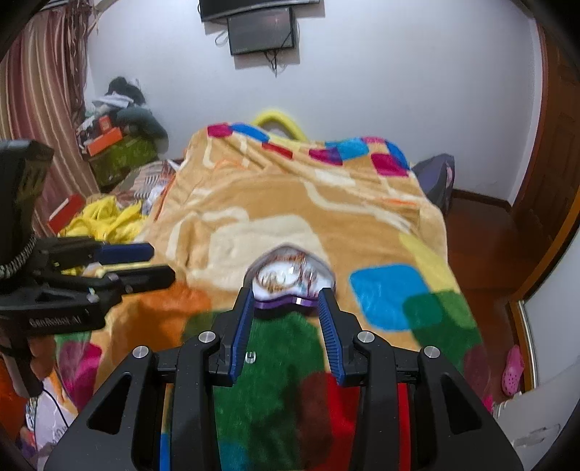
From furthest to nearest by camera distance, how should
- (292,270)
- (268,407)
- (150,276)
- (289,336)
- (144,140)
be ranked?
(144,140) > (292,270) > (289,336) > (268,407) > (150,276)

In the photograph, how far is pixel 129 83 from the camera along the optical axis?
1.143 metres

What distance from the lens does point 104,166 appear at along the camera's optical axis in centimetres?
123.8

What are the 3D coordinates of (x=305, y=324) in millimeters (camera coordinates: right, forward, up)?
(24, 216, -86)

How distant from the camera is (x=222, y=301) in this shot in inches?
10.11

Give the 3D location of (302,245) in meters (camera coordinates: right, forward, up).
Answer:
(0.028, 0.325, -0.008)

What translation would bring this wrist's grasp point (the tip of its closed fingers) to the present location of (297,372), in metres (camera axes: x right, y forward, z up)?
(0.013, 0.054, -0.088)

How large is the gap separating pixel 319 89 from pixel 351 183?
922mm

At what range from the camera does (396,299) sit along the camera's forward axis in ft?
0.772

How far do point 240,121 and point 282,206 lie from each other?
50.01 inches

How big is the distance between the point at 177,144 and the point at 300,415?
1884mm

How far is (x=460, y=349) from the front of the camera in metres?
0.174

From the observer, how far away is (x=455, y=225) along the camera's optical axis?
1.156m

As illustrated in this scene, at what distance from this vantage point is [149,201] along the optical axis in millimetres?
683

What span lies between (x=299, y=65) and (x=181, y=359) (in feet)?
4.785

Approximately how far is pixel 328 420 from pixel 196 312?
0.610ft

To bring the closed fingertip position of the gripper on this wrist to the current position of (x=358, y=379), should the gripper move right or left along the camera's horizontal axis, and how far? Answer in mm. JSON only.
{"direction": "right", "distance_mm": 25}

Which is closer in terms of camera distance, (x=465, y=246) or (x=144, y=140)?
(x=465, y=246)

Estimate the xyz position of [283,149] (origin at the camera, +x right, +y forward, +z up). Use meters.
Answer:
(0.004, 0.705, 0.301)

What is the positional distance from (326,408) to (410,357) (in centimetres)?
13.5

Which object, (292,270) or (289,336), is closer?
(289,336)

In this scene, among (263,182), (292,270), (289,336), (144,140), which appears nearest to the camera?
(289,336)

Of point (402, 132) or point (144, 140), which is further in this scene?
point (144, 140)

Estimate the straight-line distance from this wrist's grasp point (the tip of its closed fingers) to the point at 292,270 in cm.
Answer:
14.1

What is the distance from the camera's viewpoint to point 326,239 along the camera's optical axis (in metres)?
0.327

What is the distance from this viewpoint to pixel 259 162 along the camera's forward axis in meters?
0.616

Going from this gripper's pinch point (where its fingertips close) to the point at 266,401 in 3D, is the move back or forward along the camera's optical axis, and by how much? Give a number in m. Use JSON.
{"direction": "forward", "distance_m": 0.032}
